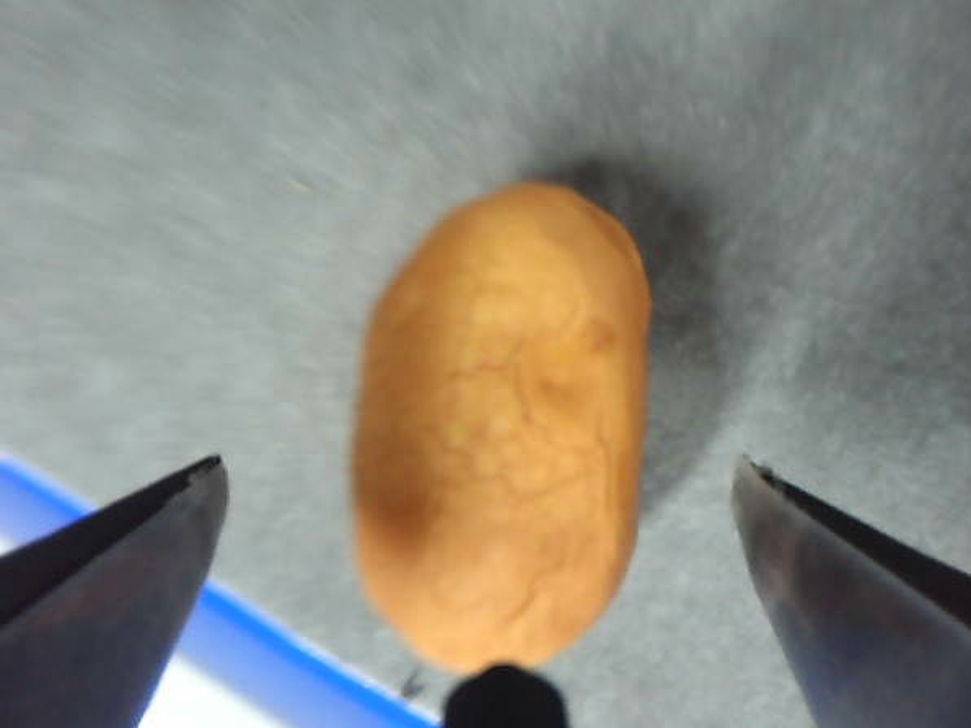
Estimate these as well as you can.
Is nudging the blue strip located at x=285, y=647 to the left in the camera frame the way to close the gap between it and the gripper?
No
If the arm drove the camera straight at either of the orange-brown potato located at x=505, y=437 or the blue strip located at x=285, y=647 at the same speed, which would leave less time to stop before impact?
The orange-brown potato
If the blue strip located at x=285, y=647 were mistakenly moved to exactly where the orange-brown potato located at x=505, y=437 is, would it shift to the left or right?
Right
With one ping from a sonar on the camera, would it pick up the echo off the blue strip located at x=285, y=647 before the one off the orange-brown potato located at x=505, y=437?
No
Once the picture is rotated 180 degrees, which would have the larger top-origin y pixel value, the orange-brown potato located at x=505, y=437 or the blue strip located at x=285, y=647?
The orange-brown potato
